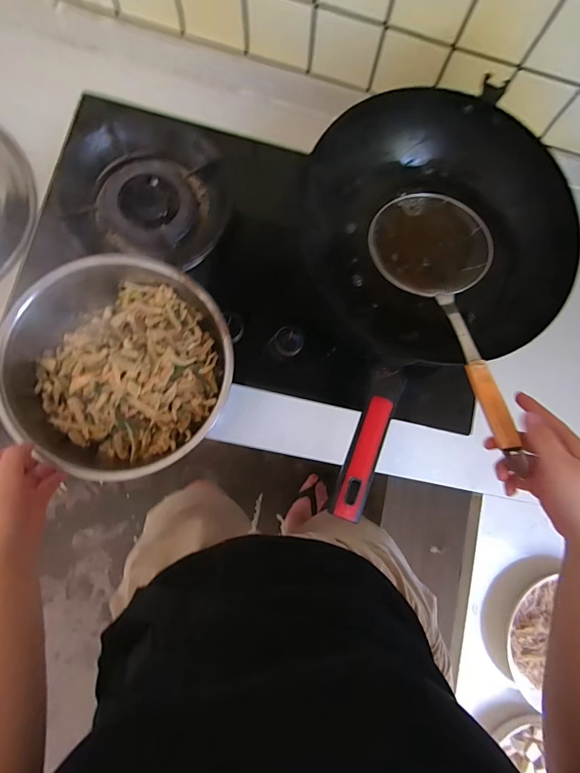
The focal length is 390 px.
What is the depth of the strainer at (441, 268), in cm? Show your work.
Endpoints: (370, 224), (531, 468)
Physical size ≈ 35.8 cm
Apparent size = √((531 − 370)² + (468 − 224)²) = 292 px
Distance from the camera = focal length × physical size / apparent size = 390 × 35.8 / 292 = 47.8 cm
